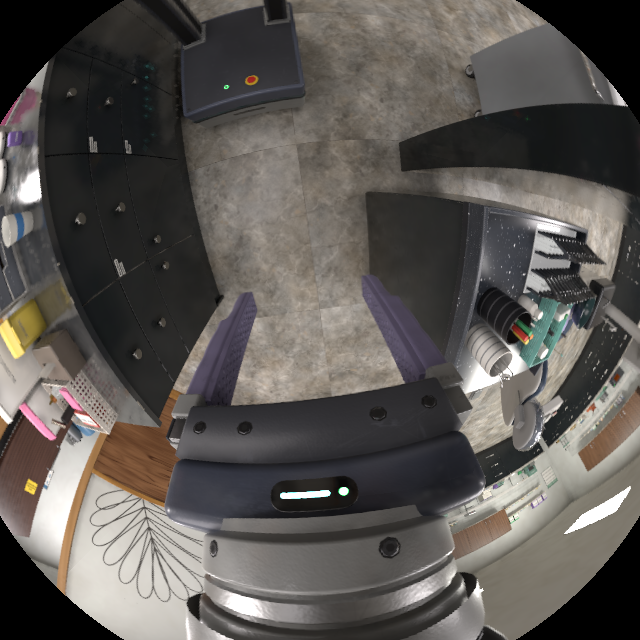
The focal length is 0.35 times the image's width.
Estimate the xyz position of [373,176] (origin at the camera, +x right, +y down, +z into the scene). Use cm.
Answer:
(26.1, -70.0, 93.0)

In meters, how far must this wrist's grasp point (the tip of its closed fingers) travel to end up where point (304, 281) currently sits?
1.063

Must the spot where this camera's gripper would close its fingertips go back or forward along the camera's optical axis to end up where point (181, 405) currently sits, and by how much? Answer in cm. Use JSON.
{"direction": "back", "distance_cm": 9.5}

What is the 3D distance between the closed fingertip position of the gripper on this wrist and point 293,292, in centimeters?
109.1

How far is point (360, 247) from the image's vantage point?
112.9 centimetres

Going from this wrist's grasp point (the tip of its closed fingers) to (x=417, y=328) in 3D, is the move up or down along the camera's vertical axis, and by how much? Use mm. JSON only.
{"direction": "down", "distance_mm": 24}

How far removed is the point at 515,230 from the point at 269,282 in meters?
1.111

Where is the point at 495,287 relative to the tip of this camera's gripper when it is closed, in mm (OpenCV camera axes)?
(393, -51, 221)

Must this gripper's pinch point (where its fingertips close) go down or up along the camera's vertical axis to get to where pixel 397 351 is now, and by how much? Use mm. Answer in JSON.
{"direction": "down", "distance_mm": 35}

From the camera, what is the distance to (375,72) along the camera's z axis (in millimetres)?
603

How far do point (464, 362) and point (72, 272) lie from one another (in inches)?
38.71

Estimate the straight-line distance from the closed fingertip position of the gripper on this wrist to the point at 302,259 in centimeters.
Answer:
102.3

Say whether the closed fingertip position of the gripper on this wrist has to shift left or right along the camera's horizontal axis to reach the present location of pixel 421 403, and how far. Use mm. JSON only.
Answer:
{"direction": "right", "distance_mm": 37}

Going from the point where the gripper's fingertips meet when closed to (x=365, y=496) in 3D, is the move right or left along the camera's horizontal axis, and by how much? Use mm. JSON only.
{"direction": "right", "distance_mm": 19}

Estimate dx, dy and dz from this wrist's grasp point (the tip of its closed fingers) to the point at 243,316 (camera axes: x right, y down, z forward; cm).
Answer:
(-3.9, 1.8, -3.1)

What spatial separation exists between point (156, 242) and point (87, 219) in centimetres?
29.3

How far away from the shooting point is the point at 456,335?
42.3 centimetres

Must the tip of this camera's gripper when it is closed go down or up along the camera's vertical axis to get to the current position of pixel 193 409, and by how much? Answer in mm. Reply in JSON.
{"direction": "down", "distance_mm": 49}

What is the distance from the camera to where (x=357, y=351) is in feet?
4.939

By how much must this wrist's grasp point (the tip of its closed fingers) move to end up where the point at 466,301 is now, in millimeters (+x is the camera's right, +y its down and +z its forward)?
(291, -16, 205)
